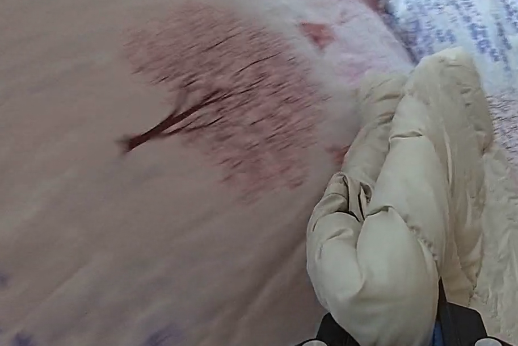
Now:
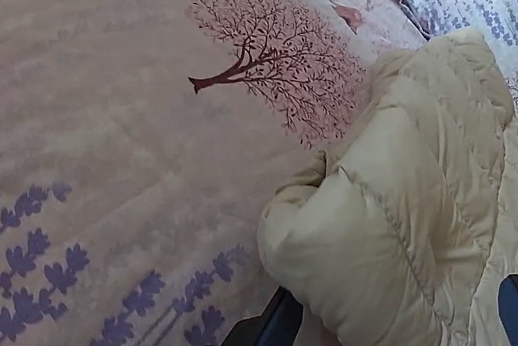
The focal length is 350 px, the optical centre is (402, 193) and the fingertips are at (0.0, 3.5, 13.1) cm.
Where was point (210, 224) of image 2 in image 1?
[143, 301]
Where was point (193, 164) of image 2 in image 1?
[121, 238]
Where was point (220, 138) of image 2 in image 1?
[150, 205]
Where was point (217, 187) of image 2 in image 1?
[147, 261]
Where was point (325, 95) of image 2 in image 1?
[275, 137]
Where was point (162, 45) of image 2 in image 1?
[91, 99]
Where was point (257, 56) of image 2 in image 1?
[198, 99]
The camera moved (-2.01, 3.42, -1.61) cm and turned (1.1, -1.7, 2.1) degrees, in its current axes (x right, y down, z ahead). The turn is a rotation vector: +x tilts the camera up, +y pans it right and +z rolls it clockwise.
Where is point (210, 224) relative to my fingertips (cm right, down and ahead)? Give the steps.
Same point in image 1: (143, 301)
Lens distortion: too large to triangulate
Depth ≈ 11.7 cm
Right of the camera ≈ -7.2 cm
Down from the camera ≈ 1.2 cm
From the fingertips = (right, down, depth) - fingertips = (-7.2, 1.2, 11.7) - (0.0, 3.5, 13.1) = (-7.2, -2.3, -1.4) cm
Would closing now pinch that exact spot? no
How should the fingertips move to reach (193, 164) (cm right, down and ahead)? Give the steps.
Same point in image 1: (121, 238)
Lens distortion: too large to triangulate
Depth ≈ 11.9 cm
Right of the camera ≈ -8.2 cm
Down from the camera ≈ -1.1 cm
From the fingertips = (right, down, depth) - fingertips = (-8.2, -1.1, 11.9) - (0.0, 3.5, 13.1) = (-8.2, -4.6, -1.2) cm
Would closing now pinch that exact spot? no
